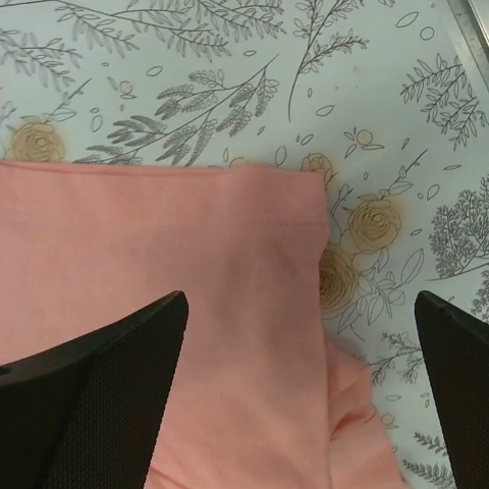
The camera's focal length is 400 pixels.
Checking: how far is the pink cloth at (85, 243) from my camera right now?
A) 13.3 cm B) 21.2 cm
B
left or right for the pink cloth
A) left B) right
A
